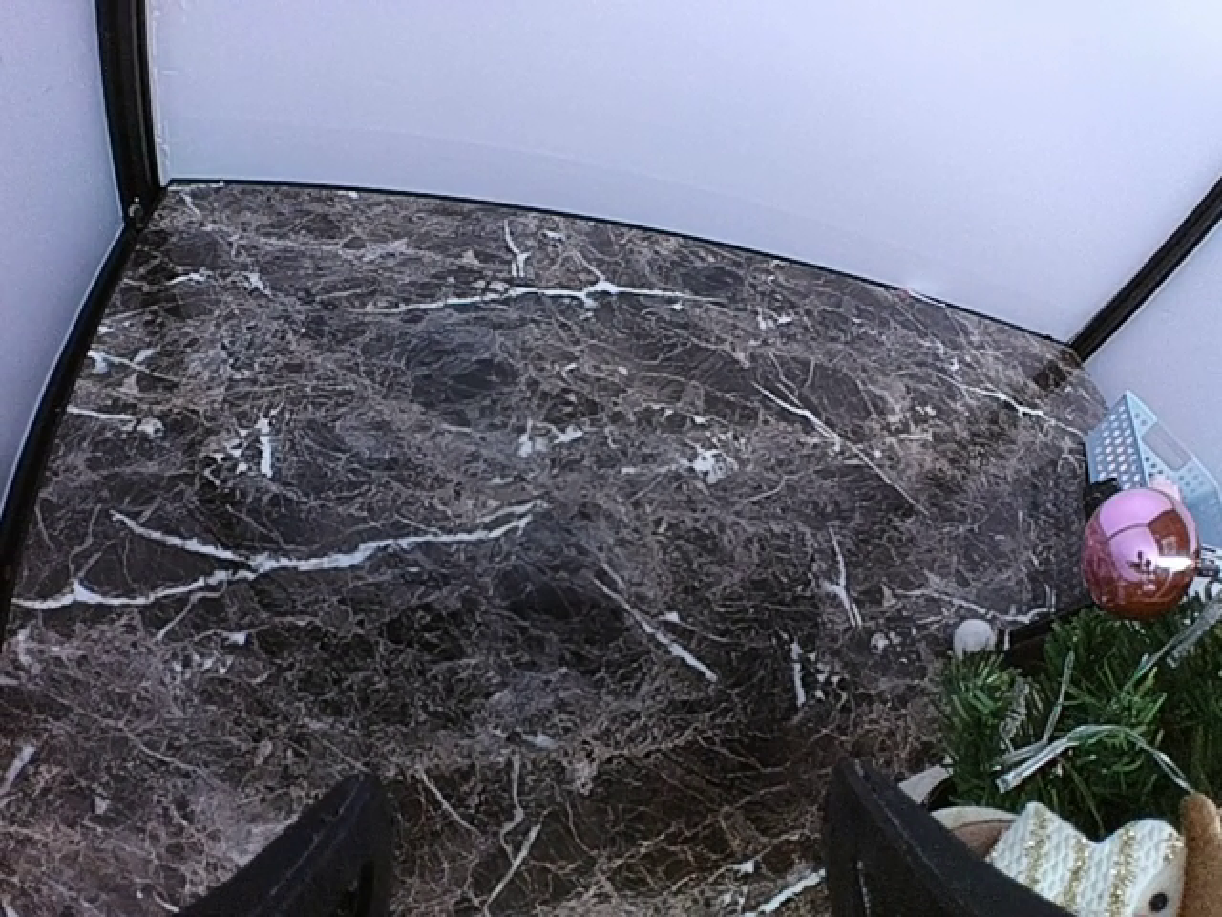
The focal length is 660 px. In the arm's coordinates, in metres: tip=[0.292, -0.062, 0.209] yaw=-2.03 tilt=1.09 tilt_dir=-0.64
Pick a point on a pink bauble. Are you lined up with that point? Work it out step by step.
Pink bauble: at (1140, 551)
Going straight down, the gripper lands at: (457, 852)
Gap right in the picture: about 0.185 m
Gap up in the picture: about 0.063 m
Picture right, in the arm's axes = (cos(yaw), sin(yaw)) = (cos(-2.03), sin(-2.03)) = (-0.443, -0.896)
Picture up, in the arm's axes = (-sin(yaw), cos(yaw)) = (0.896, -0.443)
Move = gap right * picture right + gap up * picture up = 0.185 * (-0.443, -0.896) + 0.063 * (0.896, -0.443) = (-0.026, -0.194) m
Goal = tip + move = (0.292, -0.062) + (-0.026, -0.194) = (0.266, -0.256) m
Distance to move = sqrt((-0.026)^2 + (-0.194)^2) = 0.196 m
Lined up (within 0.02 m)? 0.196 >= 0.02, so no
